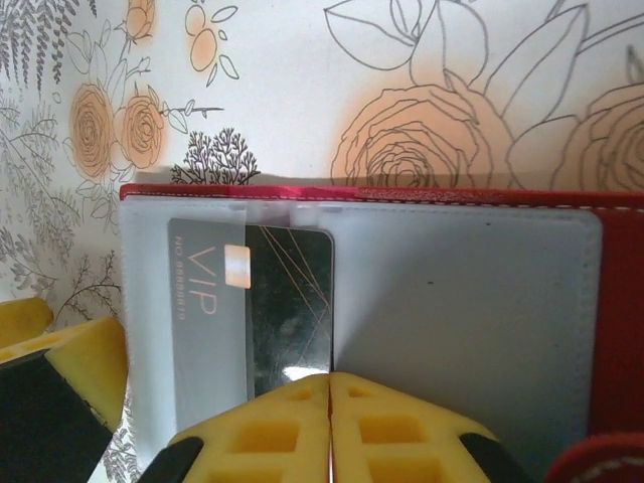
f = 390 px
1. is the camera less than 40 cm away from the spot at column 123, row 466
yes
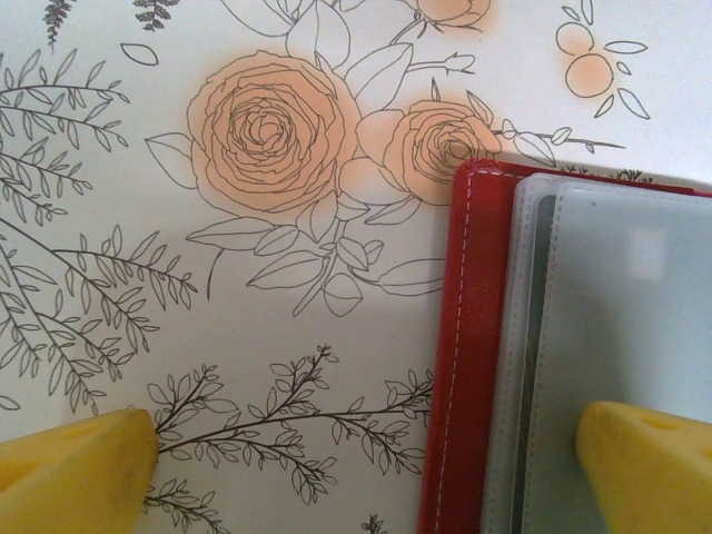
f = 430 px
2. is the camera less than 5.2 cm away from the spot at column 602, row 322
no
